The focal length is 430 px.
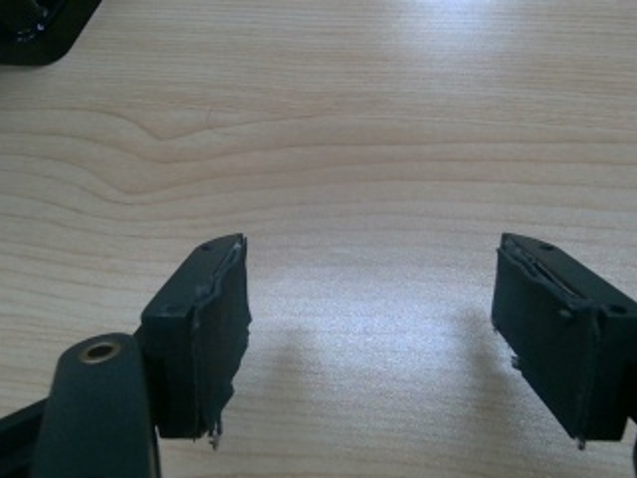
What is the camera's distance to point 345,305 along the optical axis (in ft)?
0.428

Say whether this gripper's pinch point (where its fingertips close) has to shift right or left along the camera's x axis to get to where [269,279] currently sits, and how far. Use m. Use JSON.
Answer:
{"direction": "left", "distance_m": 0.028}

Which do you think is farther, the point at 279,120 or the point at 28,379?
the point at 279,120

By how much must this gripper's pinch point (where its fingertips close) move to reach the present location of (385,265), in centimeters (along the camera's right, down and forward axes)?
(0.8, 0.2, 2.2)

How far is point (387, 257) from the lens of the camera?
13.5 centimetres

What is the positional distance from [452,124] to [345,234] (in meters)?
0.058

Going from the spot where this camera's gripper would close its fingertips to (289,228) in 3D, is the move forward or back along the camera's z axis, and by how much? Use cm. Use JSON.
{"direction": "forward", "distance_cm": 3.2}

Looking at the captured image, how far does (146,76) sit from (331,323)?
5.30 inches

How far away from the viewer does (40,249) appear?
154mm

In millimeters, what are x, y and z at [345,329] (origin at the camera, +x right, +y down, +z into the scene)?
(8, 27, 127)

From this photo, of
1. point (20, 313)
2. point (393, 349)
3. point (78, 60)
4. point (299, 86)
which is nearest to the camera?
point (393, 349)

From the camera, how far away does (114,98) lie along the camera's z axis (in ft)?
0.599

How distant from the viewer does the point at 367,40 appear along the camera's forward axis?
178 mm

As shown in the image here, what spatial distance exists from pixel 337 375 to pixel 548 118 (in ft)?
0.377

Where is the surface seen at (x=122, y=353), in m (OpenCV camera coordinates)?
(-0.030, 0.017, 0.067)

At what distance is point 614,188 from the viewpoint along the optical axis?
0.443ft

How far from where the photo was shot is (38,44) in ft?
0.626

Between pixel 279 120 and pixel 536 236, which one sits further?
pixel 279 120

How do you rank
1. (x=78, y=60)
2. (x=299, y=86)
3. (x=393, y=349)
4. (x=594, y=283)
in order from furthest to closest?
(x=78, y=60)
(x=299, y=86)
(x=393, y=349)
(x=594, y=283)

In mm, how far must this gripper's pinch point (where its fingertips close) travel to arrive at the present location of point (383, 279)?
22

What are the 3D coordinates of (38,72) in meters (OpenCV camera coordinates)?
(-0.125, -0.074, 0.197)

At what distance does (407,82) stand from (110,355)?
142 mm

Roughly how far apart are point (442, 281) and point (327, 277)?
35 millimetres

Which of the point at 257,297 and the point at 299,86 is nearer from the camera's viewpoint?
the point at 257,297

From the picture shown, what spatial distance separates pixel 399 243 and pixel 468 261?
0.072ft

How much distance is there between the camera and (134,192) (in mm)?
160

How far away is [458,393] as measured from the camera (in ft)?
0.378
